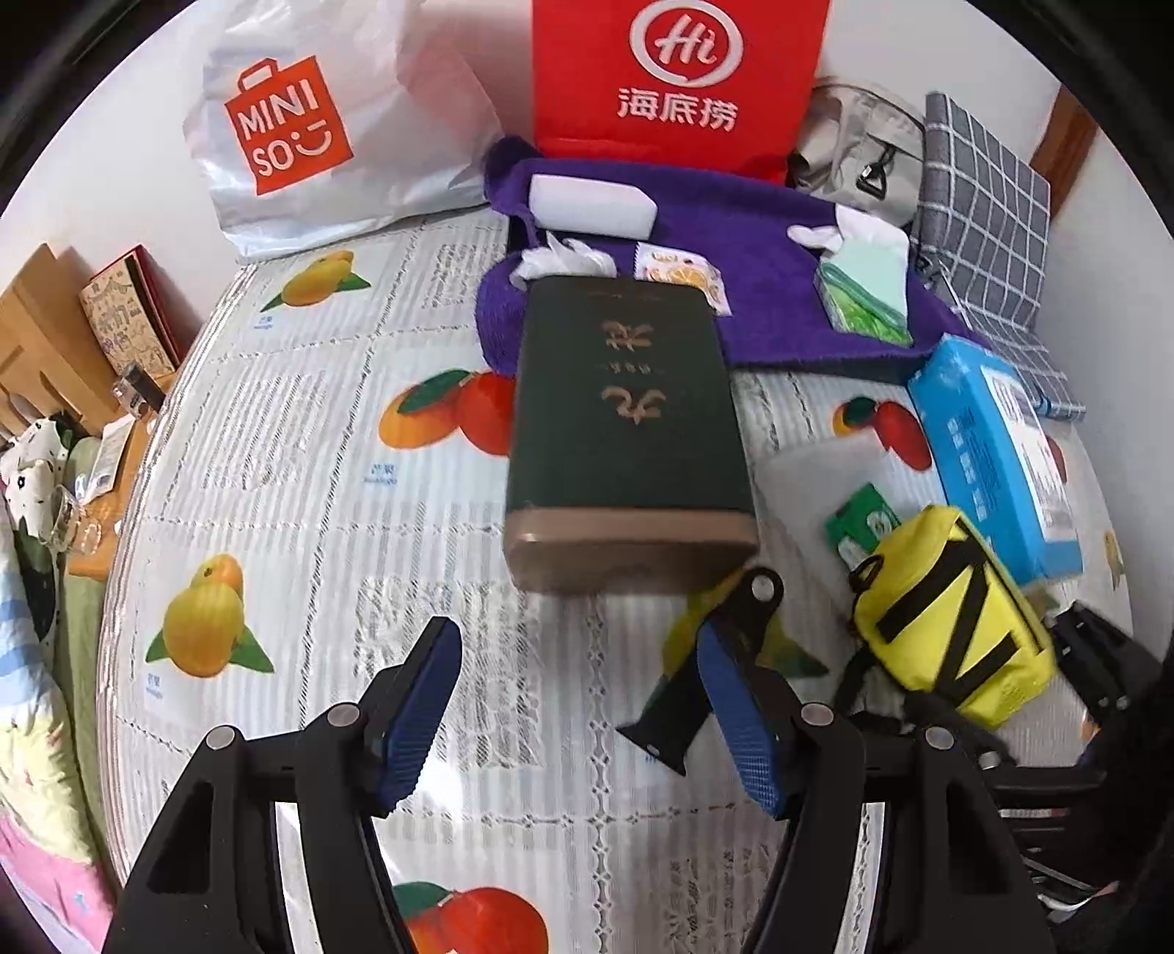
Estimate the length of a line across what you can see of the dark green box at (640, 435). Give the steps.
Real span ≈ 7.6 cm
Endpoints: (511, 434), (741, 436)
Apparent span = √((741 - 511)² + (436 - 434)²) = 230 px
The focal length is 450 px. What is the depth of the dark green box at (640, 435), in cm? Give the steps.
Depth = focal length × real span / apparent span = 450 × 7.6 / 230 = 14.9 cm
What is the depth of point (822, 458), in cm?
21.6
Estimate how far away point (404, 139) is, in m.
0.21
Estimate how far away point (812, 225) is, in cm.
31.5
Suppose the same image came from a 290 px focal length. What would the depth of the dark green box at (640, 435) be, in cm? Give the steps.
Depth = focal length × real span / apparent span = 290 × 7.6 / 230 = 9.6 cm
